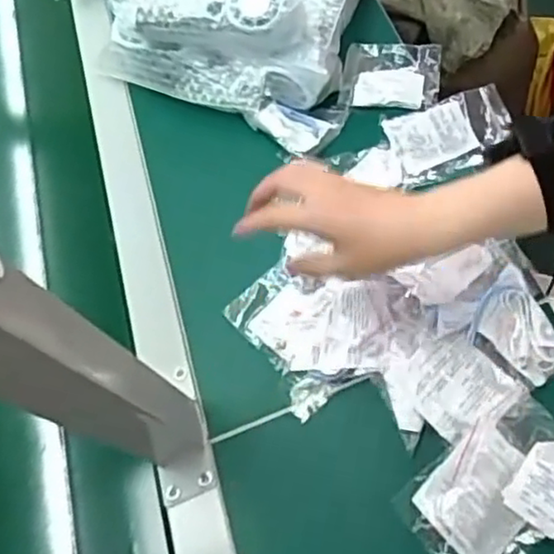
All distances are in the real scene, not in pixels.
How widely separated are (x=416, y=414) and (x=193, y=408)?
17.7cm

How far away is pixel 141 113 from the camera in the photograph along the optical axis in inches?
27.64

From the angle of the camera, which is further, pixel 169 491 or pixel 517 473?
pixel 169 491

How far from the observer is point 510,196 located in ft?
1.36

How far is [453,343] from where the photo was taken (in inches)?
21.19

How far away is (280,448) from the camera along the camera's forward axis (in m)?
0.56

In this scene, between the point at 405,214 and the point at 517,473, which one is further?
the point at 517,473

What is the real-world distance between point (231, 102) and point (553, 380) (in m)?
0.39

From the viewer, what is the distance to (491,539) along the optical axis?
498 millimetres

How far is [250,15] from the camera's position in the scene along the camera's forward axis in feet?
1.96

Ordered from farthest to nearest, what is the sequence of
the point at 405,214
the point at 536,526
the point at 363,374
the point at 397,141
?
the point at 397,141, the point at 363,374, the point at 536,526, the point at 405,214

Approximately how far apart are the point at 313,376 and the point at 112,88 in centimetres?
38.4

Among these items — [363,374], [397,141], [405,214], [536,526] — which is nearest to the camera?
[405,214]

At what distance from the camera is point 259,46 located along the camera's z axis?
2.053 feet

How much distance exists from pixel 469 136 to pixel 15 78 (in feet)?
4.02

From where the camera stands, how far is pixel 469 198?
42.2 cm

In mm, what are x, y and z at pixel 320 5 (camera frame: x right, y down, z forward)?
(42, -273, 633)

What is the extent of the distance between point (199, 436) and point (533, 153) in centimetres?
34.1

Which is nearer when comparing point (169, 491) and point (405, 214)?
point (405, 214)

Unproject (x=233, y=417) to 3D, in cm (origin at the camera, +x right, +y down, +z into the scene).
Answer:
(-3.0, 10.7, 57.6)

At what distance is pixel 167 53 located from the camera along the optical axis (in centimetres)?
66.9

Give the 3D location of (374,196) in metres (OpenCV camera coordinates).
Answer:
(0.066, -0.053, 0.434)

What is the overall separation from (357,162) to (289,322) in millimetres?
164
